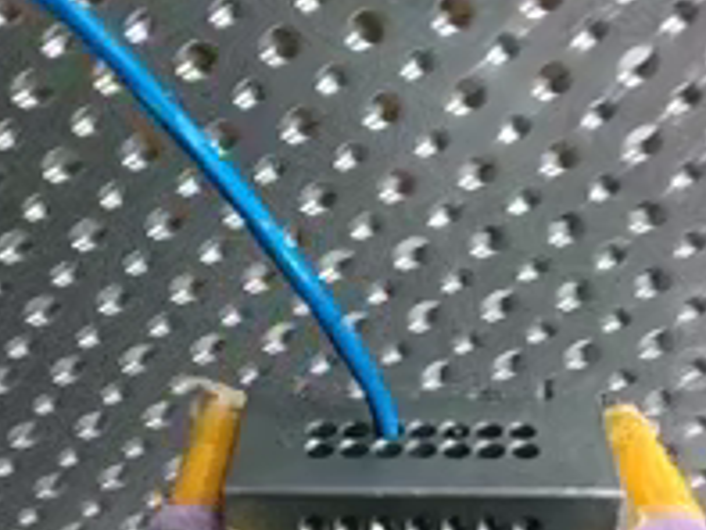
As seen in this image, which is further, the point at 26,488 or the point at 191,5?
the point at 26,488

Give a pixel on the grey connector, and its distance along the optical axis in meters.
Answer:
(417, 492), 0.116 meters

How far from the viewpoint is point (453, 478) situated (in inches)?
4.60

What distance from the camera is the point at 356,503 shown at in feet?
0.386

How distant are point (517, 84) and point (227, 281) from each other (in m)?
0.092

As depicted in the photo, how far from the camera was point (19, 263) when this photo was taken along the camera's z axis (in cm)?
28.5

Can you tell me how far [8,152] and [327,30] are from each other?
0.279ft

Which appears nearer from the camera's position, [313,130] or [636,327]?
[313,130]

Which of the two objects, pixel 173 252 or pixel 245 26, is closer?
pixel 245 26

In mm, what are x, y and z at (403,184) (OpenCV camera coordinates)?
(13, -20, 269)

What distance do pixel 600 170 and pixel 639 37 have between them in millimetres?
34

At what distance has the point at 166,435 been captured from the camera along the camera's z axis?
1.029 ft

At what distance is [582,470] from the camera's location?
117 mm

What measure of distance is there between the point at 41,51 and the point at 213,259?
66 mm

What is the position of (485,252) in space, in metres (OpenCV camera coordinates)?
(0.034, -0.003, 0.276)

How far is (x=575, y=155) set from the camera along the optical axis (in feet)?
0.858

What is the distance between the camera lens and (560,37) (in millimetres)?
244

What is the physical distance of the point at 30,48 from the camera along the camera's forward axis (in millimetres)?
254

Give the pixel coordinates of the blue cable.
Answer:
(191, 141)
